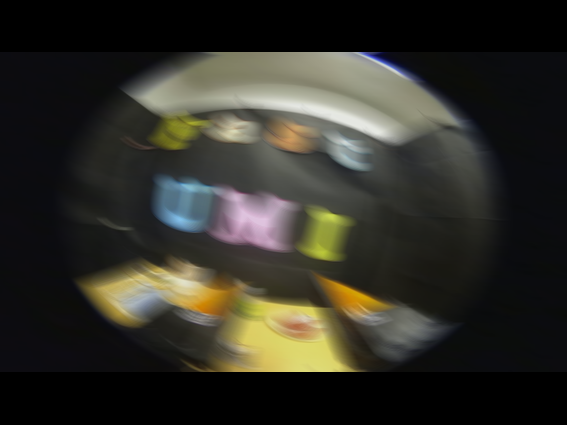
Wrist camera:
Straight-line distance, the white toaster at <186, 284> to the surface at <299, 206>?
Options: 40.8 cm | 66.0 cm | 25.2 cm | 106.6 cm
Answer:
66.0 cm
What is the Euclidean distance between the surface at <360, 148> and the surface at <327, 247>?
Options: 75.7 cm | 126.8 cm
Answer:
75.7 cm
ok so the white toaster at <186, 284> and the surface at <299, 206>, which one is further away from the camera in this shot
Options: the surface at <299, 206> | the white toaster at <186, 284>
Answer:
the surface at <299, 206>
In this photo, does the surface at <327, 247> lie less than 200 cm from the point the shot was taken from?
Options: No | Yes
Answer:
Yes
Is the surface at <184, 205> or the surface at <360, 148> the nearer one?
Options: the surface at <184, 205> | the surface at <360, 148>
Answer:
the surface at <184, 205>
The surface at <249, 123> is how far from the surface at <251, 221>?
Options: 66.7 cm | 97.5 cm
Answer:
66.7 cm
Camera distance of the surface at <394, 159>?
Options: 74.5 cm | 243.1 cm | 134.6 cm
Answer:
74.5 cm
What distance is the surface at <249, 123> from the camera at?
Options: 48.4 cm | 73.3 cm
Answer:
73.3 cm
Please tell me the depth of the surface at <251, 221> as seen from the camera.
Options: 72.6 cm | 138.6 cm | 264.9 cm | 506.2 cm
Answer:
72.6 cm
